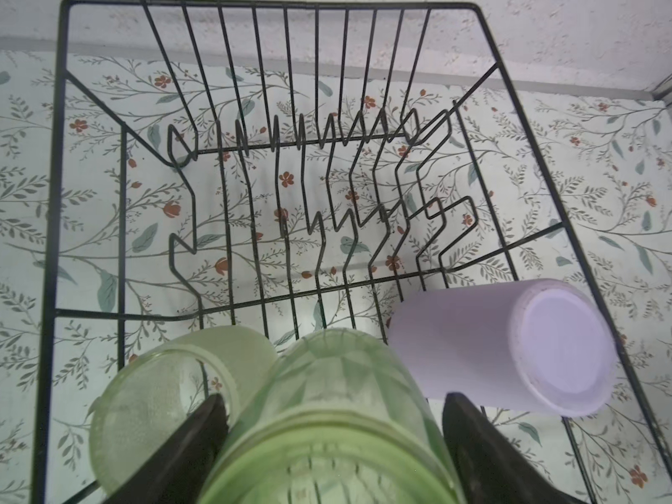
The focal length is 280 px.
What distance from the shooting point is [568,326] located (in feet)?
0.453

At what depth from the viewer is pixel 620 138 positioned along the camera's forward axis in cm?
41.2

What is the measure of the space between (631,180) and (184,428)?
571 mm

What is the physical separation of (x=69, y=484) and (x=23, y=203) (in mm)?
231

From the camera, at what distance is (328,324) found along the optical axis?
27.4cm

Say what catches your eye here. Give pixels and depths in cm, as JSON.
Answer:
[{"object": "pale green tumbler", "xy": [338, 440], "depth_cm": 6.5}]

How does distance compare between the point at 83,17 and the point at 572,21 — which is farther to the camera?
the point at 572,21

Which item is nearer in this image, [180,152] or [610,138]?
[180,152]

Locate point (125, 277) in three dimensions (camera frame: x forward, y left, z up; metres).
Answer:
(0.259, 0.192, -0.022)

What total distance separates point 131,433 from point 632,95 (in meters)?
0.738

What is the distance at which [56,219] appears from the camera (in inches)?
6.16

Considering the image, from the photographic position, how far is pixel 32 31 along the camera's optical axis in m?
0.316

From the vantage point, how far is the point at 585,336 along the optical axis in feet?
0.454

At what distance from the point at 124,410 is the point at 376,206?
26.3 centimetres

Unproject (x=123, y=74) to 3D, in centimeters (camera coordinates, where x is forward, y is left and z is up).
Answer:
(31.3, 23.6, 18.5)

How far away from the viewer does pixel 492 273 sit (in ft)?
1.040

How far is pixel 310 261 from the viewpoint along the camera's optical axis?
0.287m

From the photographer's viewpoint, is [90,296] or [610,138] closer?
[90,296]
